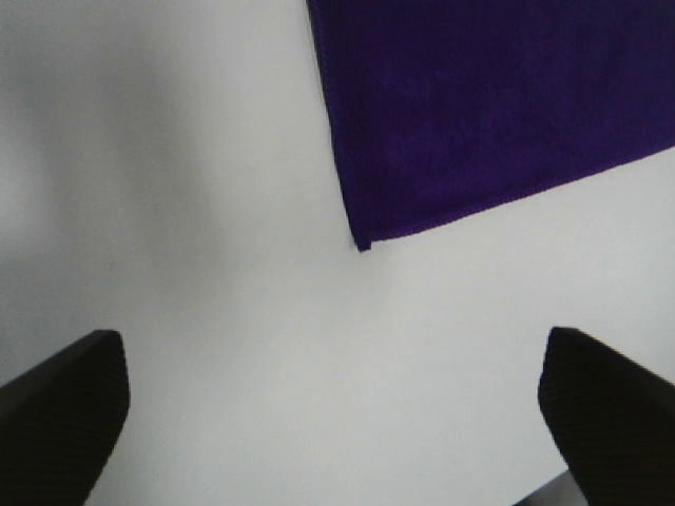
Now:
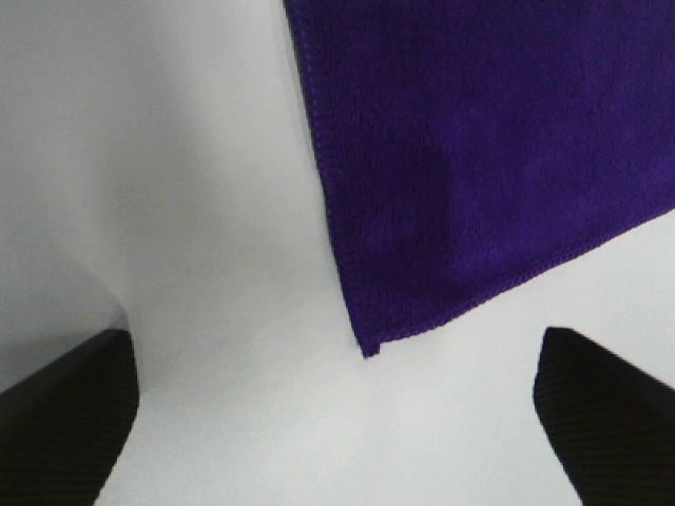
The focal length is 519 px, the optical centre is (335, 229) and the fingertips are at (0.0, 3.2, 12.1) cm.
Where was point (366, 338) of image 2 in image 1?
[360, 236]
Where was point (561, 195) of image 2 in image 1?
[510, 145]
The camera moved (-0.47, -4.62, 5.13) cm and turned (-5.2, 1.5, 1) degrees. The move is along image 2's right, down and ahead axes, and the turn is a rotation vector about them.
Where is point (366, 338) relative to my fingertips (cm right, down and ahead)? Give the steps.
Same point in image 1: (360, 236)
Lens distortion: small
Without the rotation = (360, 236) rotated by (5.2, -1.5, -1) degrees = (346, 189)
Parallax in y = 189 - 338 = -149 px
Pixels from centre = 189 - 229 = -40 px
Depth = (focal length * move down - pixels from centre * move ahead) / parallax = (519 * (-4.62) - (-40) * 5.13) / (-149) = (-2397.78 - (-205.2)) / (-149) = -2192.58 / (-149) = 14.7 cm
Right of the camera = (x - centre x) * depth / focal length = (366 - 335) * 14.7 / 519 = 0.9 cm
Down from the camera = (y - centre y) * depth / focal length = (338 - 229) * 14.7 / 519 = 3.1 cm
From the fingertips = (right, down, depth) - fingertips = (0.9, 3.1, 14.7) - (0.0, 3.2, 12.1) = (0.9, -0.1, 2.6) cm
Is that point where the fingertips would close? no
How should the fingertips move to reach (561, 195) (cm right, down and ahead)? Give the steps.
Same point in image 1: (510, 145)
Lens distortion: small
Without the rotation = (510, 145) rotated by (5.2, -1.5, -1) degrees = (496, 94)
Parallax in y = 94 - 195 = -101 px
Pixels from centre = 94 - 229 = -135 px
Depth = (focal length * move down - pixels from centre * move ahead) / parallax = (519 * (-4.62) - (-135) * 5.13) / (-101) = (-2397.78 - (-692.55)) / (-101) = -1705.23 / (-101) = 16.9 cm
Right of the camera = (x - centre x) * depth / focal length = (561 - 335) * 16.9 / 519 = 7.4 cm
Down from the camera = (y - centre y) * depth / focal length = (195 - 229) * 16.9 / 519 = -1.1 cm
From the fingertips = (right, down, depth) - fingertips = (7.4, -1.1, 16.9) - (0.0, 3.2, 12.1) = (7.4, -4.3, 4.8) cm
Is that point where the fingertips would close? no
